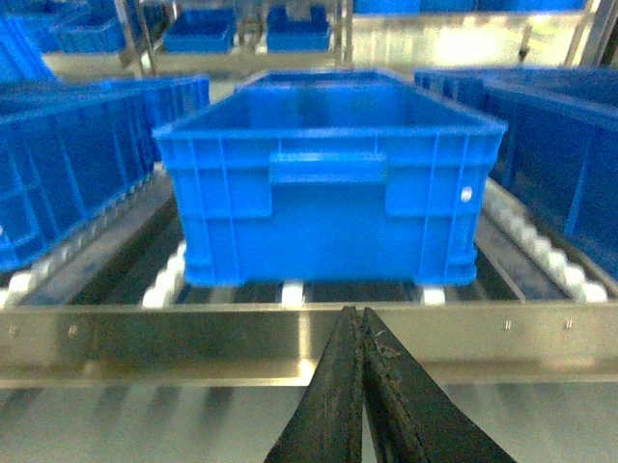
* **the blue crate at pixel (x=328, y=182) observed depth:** 33.5cm
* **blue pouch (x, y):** blue pouch not visible
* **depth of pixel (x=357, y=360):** 7.7cm
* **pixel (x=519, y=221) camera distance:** 56.8cm
